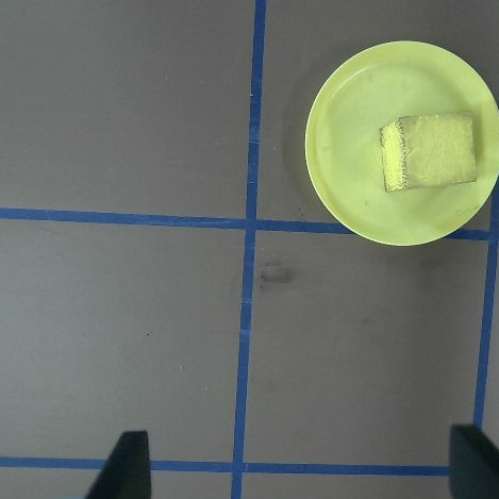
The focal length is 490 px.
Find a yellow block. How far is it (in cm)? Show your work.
Pixel: (431, 152)
Edge pixels: (381, 156), (474, 146)
Span in pixels = √((474 - 381)² + (156 - 146)²) = 94 px
Actual span ≈ 8.0 cm
Depth = focal length × actual span / span in pixels = 490 × 8.0 / 94 = 41.7 cm
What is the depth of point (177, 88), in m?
0.453
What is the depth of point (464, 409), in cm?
49.2
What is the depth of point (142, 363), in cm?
47.2
